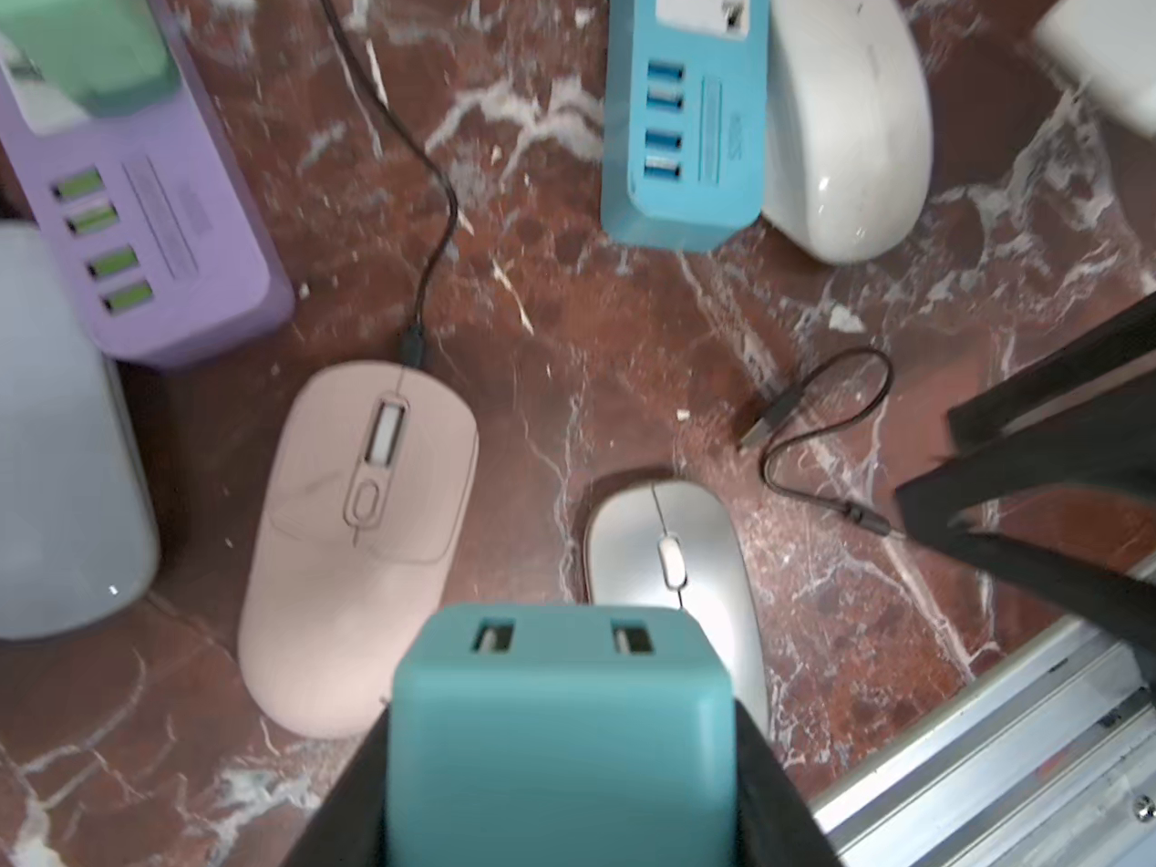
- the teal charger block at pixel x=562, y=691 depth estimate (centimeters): 7.0
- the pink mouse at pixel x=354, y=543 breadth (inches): 2.2
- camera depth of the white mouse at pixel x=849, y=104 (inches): 8.4
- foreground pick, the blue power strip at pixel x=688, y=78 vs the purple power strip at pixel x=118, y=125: purple power strip
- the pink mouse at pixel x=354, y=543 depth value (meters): 0.172
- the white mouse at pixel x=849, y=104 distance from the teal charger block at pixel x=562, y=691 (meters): 0.215
